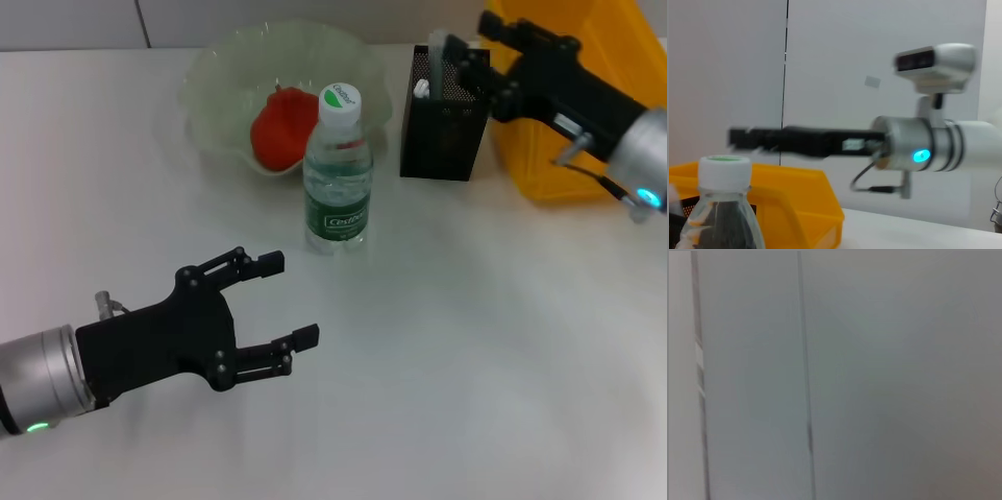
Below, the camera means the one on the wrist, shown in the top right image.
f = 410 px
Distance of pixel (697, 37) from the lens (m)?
0.655
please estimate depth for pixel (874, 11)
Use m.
0.861
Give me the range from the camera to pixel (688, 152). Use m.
0.649
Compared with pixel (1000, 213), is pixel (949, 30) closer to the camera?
Yes.
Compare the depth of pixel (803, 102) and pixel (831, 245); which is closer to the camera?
pixel (831, 245)
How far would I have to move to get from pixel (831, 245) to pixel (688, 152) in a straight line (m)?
0.279
